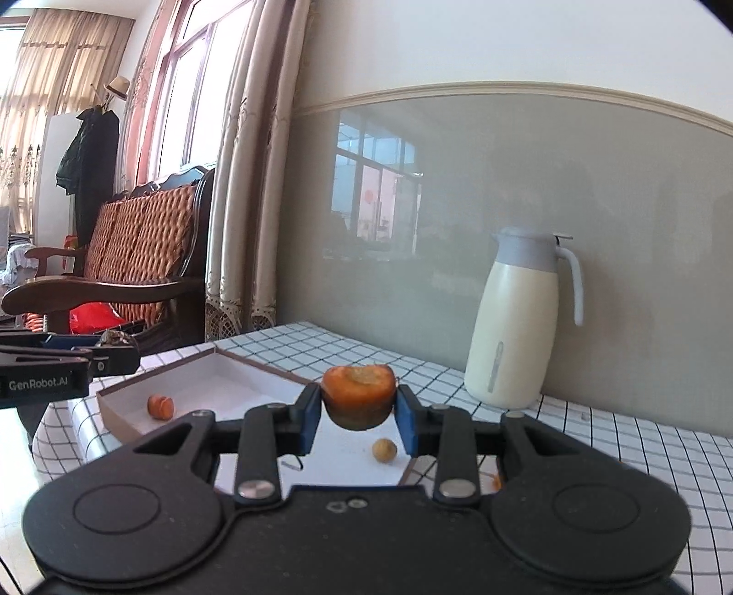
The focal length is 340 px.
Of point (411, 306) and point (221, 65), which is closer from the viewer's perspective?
point (411, 306)

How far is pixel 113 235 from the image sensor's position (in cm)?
141.4

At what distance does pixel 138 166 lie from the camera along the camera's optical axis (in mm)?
1637

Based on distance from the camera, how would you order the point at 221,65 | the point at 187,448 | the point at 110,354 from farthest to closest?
the point at 221,65
the point at 110,354
the point at 187,448

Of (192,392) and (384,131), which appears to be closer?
(192,392)

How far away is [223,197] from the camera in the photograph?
2.578ft

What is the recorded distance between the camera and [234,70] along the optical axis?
74.9cm

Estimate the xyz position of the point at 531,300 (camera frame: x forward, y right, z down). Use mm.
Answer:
(456, 251, -19)

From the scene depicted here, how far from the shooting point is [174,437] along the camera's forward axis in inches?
2.94

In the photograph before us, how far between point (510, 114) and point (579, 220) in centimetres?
23.9

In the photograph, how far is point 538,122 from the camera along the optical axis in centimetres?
49.7

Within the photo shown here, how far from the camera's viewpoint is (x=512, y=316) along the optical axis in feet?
1.538

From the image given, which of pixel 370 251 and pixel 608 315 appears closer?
pixel 608 315

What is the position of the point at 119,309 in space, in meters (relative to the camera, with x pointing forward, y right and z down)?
(1.167, -1.000, -0.016)

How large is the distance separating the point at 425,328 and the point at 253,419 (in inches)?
24.56

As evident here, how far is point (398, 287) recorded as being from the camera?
2.346 ft

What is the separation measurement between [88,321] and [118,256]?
0.539 m

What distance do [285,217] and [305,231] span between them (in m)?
0.087

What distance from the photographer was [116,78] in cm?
151.5

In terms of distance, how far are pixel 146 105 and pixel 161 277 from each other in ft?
4.944

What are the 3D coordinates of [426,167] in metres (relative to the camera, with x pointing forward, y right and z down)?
(0.644, 0.135, -0.296)

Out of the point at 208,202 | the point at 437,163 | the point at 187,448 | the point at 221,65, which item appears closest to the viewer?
the point at 187,448

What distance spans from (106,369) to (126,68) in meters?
3.508
